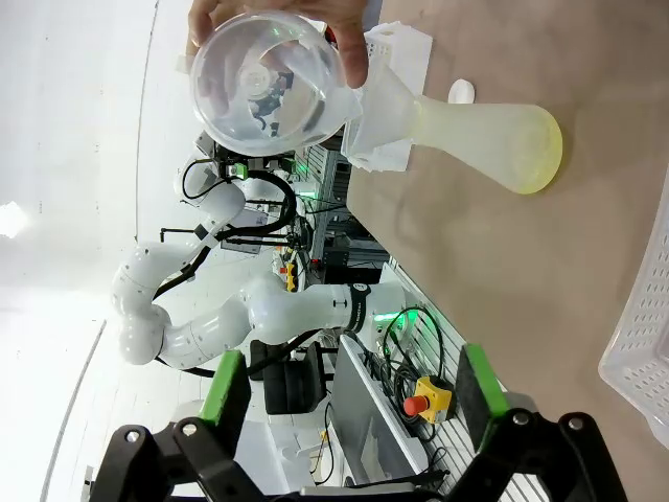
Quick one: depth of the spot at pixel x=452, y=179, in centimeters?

55.9

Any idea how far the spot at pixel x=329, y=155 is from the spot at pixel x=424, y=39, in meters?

1.239

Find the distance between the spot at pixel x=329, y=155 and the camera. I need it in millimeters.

1823

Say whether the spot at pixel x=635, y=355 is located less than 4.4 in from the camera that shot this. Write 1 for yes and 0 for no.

0

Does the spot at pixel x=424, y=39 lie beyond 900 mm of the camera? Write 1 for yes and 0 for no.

0

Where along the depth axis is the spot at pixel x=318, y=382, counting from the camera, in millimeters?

2566

